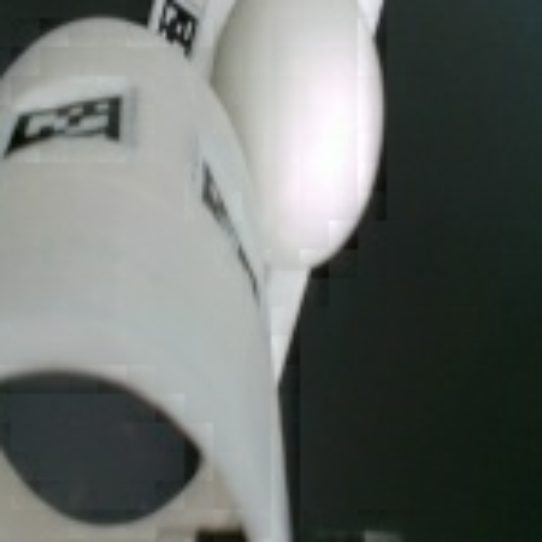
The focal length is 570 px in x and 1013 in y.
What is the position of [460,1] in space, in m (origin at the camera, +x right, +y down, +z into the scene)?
(0.114, -0.091, 0.350)

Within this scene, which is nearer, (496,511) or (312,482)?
(312,482)

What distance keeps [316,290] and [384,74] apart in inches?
3.27

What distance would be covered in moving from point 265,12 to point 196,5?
114mm

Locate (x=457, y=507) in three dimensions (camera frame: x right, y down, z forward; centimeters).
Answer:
(12.7, 9.1, 39.8)

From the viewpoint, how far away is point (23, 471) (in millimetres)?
309

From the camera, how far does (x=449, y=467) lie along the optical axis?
0.39m

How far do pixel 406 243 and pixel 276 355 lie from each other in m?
0.10

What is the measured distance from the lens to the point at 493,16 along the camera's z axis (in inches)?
14.05

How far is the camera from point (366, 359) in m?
0.36

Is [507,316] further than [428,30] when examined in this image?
Yes

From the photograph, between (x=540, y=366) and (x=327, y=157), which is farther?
(x=540, y=366)

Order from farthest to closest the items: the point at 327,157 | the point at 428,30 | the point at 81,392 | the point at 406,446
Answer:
the point at 406,446 → the point at 428,30 → the point at 81,392 → the point at 327,157

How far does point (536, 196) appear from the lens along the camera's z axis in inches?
15.11

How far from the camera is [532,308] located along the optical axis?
0.39 metres

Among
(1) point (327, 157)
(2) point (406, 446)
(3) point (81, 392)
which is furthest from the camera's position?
(2) point (406, 446)

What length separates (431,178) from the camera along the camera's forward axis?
360 millimetres

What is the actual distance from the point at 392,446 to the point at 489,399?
7.3cm

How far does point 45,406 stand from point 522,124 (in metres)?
0.31

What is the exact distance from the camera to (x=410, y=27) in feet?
1.12

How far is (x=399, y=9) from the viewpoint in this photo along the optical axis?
338 millimetres

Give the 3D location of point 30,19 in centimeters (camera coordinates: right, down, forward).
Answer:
(-12.0, -7.1, 28.2)

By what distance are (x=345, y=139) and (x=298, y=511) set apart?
0.694 ft
